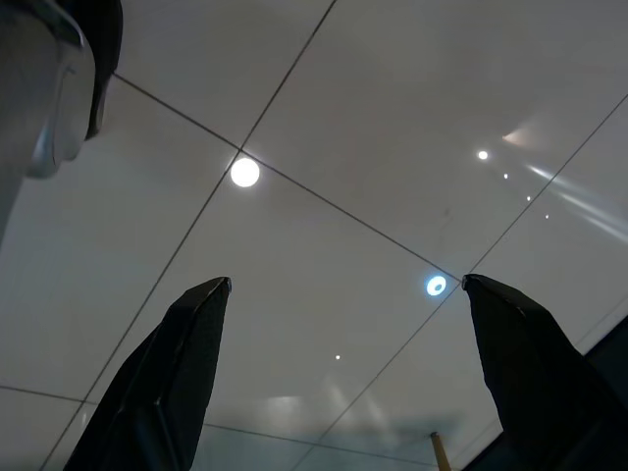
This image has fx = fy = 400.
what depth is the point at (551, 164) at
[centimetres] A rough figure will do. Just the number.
87
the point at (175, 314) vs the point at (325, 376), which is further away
point at (325, 376)
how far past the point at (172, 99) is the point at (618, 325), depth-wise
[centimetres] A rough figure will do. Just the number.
58
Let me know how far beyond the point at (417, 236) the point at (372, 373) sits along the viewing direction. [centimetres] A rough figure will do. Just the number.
15
